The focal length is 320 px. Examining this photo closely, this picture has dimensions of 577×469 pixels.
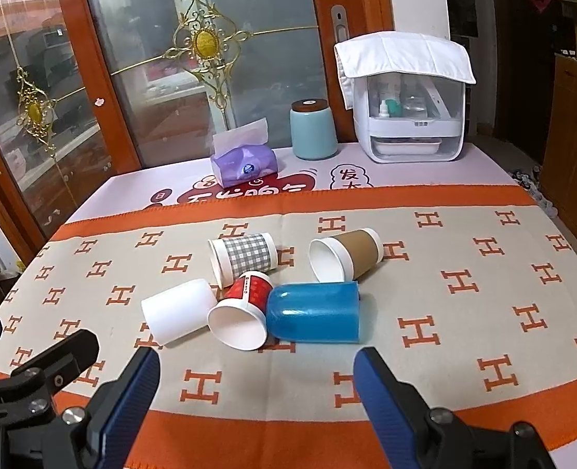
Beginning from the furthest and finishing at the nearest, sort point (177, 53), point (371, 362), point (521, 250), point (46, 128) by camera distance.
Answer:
point (46, 128) > point (177, 53) > point (521, 250) > point (371, 362)

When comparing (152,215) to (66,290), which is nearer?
(66,290)

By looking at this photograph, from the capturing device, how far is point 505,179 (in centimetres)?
60.7

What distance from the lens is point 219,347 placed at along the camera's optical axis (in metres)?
0.361

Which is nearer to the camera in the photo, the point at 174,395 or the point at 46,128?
the point at 174,395

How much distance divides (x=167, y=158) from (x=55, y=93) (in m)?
0.494

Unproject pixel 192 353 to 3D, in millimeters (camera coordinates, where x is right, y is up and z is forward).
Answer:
(-116, -145, 356)

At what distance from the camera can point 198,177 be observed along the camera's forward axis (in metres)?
0.777

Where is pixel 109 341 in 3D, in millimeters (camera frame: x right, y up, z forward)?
(-251, -148, 378)

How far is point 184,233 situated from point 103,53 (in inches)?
25.09

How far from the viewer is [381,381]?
91 millimetres

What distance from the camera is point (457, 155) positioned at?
681 mm

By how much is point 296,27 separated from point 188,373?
0.797 m

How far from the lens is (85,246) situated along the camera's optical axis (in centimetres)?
59.3

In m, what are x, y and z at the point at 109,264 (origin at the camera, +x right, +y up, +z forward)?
(-0.334, -0.051, 0.526)

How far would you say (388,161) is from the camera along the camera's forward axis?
703 mm

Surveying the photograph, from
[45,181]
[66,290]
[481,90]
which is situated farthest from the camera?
[481,90]

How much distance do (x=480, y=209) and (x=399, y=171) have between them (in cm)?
20.8

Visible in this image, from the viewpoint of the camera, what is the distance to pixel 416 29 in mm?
642

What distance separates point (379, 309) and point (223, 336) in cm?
19.6

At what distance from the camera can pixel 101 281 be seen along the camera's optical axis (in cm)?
48.9

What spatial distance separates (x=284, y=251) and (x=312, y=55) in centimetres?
56.0

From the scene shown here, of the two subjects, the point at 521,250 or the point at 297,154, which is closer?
the point at 521,250
